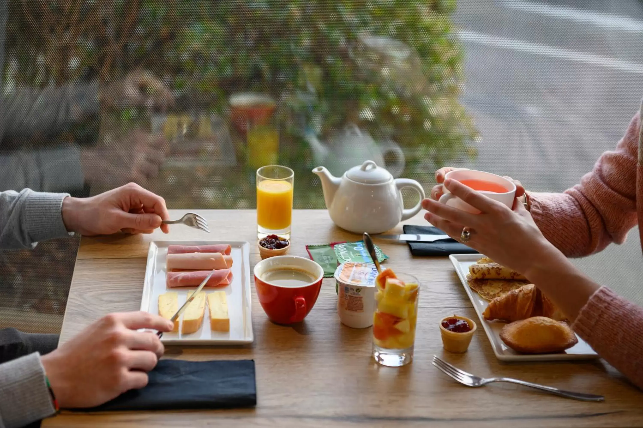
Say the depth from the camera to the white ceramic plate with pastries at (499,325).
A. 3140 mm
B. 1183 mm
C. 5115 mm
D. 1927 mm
B
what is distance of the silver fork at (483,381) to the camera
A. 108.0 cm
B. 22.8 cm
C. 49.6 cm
A
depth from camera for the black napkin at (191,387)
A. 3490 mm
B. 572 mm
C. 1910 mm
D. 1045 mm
D
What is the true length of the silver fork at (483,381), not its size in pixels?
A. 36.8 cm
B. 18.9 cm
B
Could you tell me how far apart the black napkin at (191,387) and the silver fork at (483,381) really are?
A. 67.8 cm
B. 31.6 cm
B
